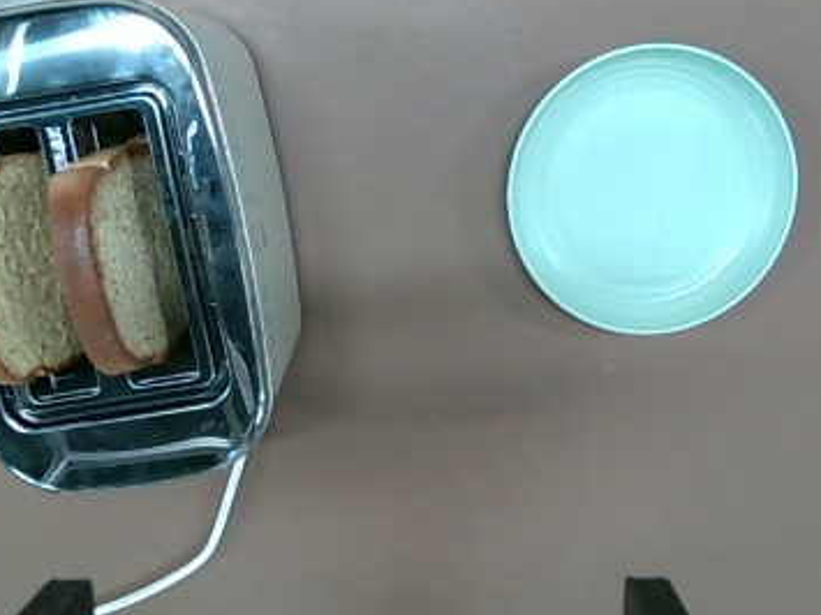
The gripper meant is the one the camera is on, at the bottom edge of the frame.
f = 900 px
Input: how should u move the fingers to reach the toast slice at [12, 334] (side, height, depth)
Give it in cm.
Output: 18.1cm to the left, 0.4cm up, 25.7cm forward
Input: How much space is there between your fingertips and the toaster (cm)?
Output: 33.6cm
